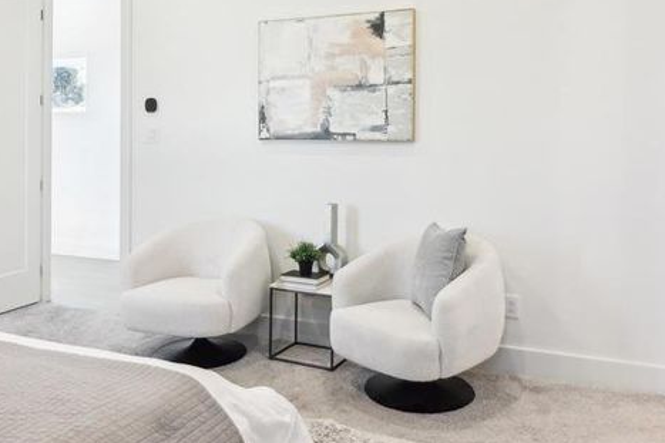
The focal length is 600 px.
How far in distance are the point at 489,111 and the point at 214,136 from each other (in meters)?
1.76

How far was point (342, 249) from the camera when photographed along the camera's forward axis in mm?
3519

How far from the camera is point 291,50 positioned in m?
3.55

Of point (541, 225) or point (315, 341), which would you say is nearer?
point (541, 225)

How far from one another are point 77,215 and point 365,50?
4.67 metres

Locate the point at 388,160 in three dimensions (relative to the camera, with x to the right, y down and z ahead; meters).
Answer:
(0.32, -0.36, 3.40)

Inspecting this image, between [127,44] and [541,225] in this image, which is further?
[127,44]

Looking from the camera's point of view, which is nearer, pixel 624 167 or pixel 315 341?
pixel 624 167

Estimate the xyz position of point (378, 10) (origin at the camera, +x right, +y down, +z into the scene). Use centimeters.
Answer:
(26, -120, 331)

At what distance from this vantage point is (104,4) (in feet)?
20.6

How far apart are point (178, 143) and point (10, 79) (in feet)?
4.43

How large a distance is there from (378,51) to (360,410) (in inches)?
73.9

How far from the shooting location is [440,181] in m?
3.30

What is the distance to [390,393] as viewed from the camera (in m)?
2.90

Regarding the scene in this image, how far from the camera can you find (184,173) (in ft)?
13.1

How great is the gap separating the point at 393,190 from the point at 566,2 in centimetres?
134

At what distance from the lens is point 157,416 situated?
158 centimetres

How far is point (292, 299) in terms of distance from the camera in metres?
3.74

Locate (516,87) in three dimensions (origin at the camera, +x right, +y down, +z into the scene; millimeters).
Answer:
(964, -709, 3094)

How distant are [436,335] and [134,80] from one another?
275cm

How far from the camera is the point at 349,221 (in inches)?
139
